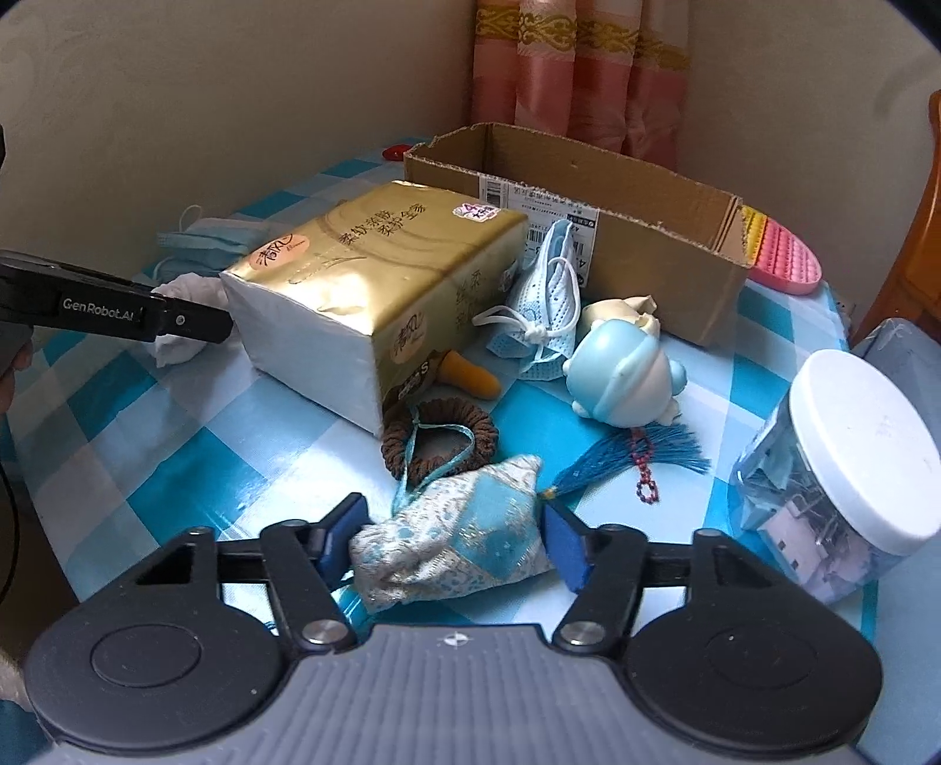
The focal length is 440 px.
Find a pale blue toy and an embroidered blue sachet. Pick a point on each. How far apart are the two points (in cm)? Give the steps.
Pale blue toy: pixel (624, 382), depth ≈ 16.7 cm
Embroidered blue sachet: pixel (452, 544), depth ≈ 12.6 cm
Gap across the image ≈ 8.5 cm
Depth gap = 16.7 - 12.6 = 4.1 cm
Straight-line distance = √(gap across the image² + depth gap²) = √(8.5² + 4.1²) = 9.4 cm
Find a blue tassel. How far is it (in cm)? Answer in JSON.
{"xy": [641, 456], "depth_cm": 18.3}
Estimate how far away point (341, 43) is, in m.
0.338
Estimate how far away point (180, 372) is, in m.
0.209
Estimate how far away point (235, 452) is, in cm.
17.7
